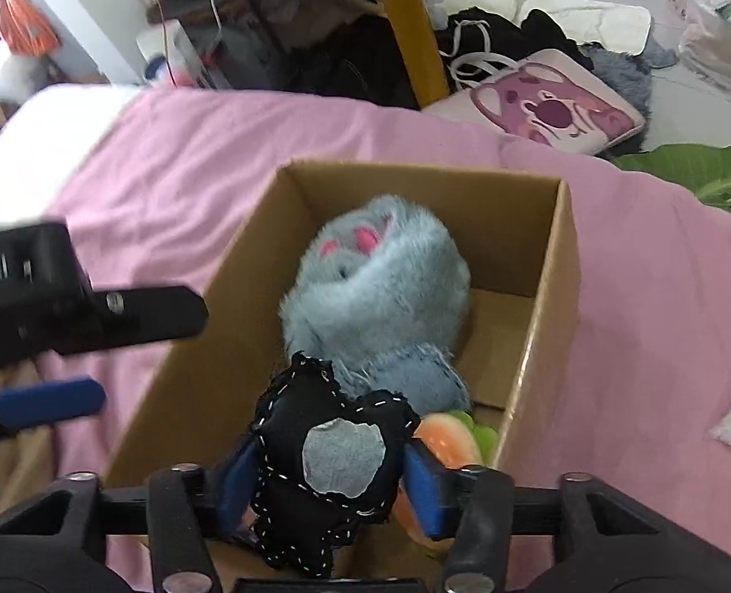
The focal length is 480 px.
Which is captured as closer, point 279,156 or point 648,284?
point 648,284

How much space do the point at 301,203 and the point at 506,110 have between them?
70.2 cm

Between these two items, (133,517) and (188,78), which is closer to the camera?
(133,517)

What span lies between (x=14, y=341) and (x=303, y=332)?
16.0cm

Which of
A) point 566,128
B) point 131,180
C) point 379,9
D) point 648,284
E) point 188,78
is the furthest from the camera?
point 379,9

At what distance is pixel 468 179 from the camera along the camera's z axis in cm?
20.8

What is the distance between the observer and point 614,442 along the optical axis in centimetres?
20.7

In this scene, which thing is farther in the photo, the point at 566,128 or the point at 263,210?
the point at 566,128

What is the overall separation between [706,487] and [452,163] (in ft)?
0.832

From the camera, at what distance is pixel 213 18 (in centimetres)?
94.4

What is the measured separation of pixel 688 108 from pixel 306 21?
101.3 cm

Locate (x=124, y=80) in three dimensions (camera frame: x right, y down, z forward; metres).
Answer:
(-0.708, -0.671, 1.215)

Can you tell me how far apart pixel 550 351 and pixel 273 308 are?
14.5cm

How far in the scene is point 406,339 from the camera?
0.215 m

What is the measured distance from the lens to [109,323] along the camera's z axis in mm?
103

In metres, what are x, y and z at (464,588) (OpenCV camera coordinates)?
(0.014, 0.039, 0.055)

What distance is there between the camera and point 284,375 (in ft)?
0.450

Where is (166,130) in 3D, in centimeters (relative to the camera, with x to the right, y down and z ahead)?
(-22.1, -19.2, 48.9)

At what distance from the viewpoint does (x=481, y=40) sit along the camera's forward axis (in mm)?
931

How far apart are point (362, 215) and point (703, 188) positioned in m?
0.829

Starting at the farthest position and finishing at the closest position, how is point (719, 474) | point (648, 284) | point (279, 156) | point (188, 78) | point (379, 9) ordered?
point (379, 9)
point (188, 78)
point (279, 156)
point (648, 284)
point (719, 474)

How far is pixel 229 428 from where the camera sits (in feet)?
0.772

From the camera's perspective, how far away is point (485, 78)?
2.960ft
